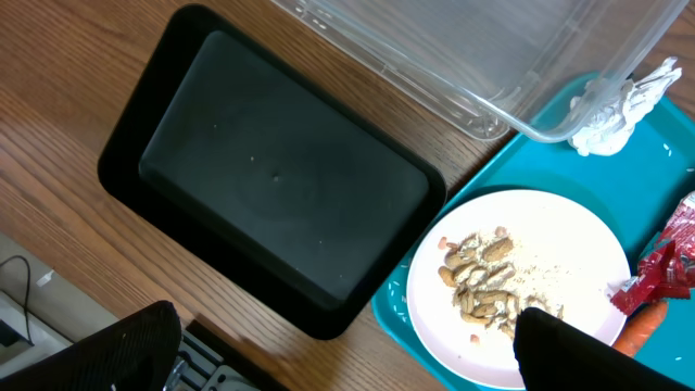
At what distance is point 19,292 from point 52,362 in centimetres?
46.9

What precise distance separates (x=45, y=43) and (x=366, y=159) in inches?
13.15

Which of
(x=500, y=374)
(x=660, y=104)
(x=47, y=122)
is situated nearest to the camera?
(x=660, y=104)

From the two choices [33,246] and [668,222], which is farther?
[33,246]

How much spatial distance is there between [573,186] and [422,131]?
0.454 feet

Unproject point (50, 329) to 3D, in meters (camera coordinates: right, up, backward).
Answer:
(-0.338, -0.151, -0.396)

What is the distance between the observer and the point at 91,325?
0.391 metres

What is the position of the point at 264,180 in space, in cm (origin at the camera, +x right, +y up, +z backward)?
(-8.0, 1.5, -33.7)

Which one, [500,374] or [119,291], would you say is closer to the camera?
[500,374]

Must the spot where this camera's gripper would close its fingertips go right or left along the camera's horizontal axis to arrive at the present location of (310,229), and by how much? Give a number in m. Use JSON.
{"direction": "left", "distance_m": 0.036}

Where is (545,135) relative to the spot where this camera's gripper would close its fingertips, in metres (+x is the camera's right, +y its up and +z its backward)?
(0.116, 0.070, -0.110)

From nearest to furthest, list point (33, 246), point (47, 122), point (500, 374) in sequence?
1. point (500, 374)
2. point (47, 122)
3. point (33, 246)

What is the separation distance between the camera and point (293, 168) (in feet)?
1.089

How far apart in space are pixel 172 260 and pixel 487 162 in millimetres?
325

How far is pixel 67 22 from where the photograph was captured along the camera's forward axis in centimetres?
33.5

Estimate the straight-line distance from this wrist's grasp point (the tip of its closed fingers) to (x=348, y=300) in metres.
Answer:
0.259

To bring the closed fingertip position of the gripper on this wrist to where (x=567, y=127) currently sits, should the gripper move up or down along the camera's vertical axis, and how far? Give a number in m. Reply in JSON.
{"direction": "up", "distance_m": 0.074}

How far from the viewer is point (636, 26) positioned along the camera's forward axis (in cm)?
20.3

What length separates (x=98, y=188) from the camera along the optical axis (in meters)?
0.361

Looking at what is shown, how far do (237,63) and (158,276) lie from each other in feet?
0.768

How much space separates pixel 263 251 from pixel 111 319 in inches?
7.86

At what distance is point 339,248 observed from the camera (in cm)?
33.9

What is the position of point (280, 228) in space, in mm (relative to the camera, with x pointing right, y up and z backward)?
(-66, -31, -343)

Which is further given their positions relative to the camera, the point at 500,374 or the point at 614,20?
the point at 500,374

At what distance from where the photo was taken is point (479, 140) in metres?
0.309

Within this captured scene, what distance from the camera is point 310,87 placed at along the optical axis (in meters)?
0.318

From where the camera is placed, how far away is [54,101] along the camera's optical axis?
35.0cm
